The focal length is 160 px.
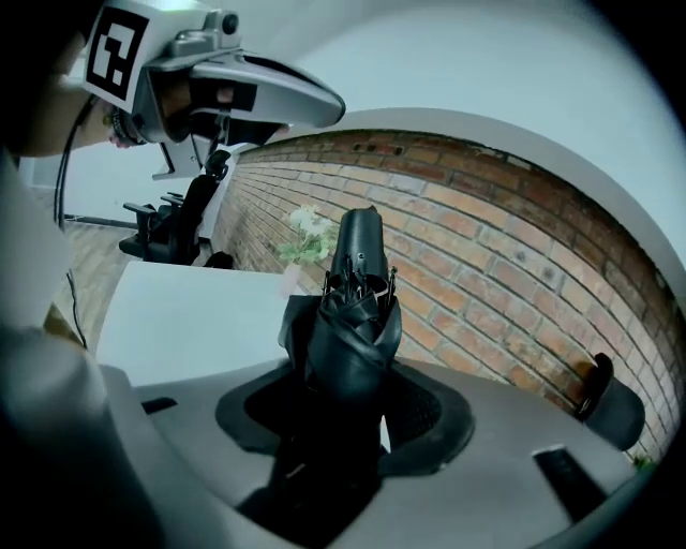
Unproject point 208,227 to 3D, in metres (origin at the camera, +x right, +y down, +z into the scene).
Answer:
(-2.030, -0.701, 1.951)

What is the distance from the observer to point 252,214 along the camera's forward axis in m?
1.091

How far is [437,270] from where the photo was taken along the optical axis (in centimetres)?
38.4

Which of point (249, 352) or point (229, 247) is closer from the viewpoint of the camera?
point (249, 352)

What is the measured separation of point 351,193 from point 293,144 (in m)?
0.731

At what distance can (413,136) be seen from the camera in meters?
0.425

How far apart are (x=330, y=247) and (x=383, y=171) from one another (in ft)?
1.067

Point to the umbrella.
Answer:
(354, 311)

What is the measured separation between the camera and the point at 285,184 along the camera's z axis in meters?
0.850

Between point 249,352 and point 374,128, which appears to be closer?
point 249,352

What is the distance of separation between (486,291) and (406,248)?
23.3cm

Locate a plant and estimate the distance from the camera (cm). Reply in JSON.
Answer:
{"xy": [306, 236], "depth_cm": 51.1}

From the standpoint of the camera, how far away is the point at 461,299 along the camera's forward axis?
345 mm

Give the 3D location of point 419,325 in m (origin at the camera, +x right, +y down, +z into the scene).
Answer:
(0.201, 0.136, 0.399)

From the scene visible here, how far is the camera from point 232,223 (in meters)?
1.395

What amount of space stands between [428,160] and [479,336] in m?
0.511

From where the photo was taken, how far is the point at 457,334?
34.2 centimetres

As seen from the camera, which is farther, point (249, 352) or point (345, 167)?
point (345, 167)

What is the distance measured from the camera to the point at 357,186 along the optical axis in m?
0.550
